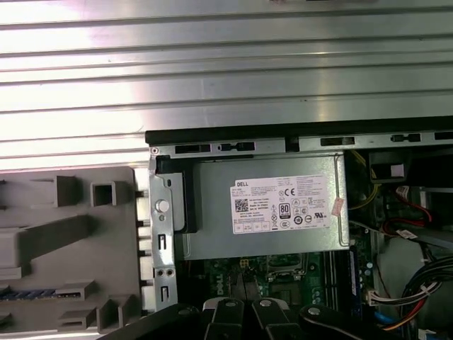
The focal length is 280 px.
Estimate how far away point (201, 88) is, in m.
0.387
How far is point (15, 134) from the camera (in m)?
0.380
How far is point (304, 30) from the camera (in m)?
0.393
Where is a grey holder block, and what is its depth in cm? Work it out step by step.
Pixel: (114, 193)
Edge pixels: (90, 194), (130, 193)
Apparent size = sqrt((130 - 90)^2 + (194 - 193)^2) = 40 px
Physical size: about 5.2 cm
Distance from the camera = focal length * physical size / apparent size = 280 * 5.2 / 40 = 36.4 cm
